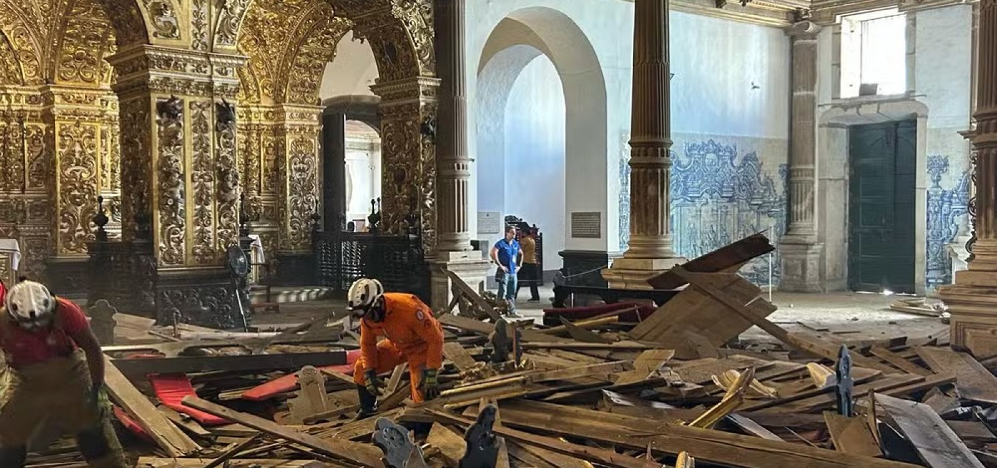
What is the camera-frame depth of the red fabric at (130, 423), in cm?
587.1
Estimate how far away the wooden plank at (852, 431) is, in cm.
518.4
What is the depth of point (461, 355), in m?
7.426
